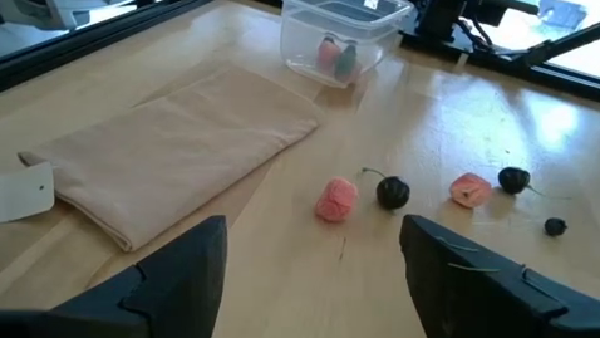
In the depth comparison of the surface at x=353, y=50 and the surface at x=284, y=272, the closer one is the surface at x=284, y=272.
Of the surface at x=59, y=216 and the surface at x=143, y=160, the more distant from the viewpoint is the surface at x=143, y=160.
Weighing the surface at x=308, y=33 against the surface at x=424, y=321 for camera distance, the nearer is the surface at x=424, y=321.
Judging by eye, the surface at x=63, y=143 is 274 millimetres from the camera.
Between the surface at x=424, y=321 and the surface at x=284, y=272, the distance is 162 millimetres.
